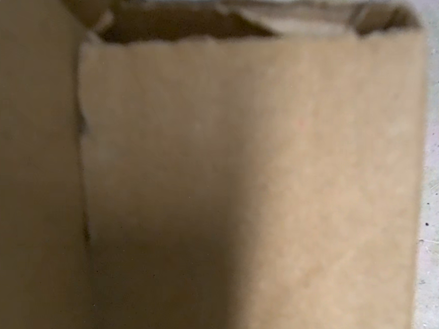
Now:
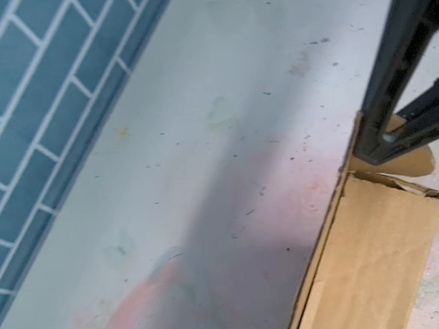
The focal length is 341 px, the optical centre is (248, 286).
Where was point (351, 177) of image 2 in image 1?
moved
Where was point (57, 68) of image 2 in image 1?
out of view
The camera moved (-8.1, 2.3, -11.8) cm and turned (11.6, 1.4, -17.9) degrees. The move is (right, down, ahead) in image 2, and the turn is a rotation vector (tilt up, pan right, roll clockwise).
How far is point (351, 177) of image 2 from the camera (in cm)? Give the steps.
Match in image 1: it moved, so can't triangulate
Estimated depth ~ 17.0 cm
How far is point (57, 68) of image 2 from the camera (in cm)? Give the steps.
Match in image 1: out of view, so can't triangulate
Estimated depth ~ 40.9 cm
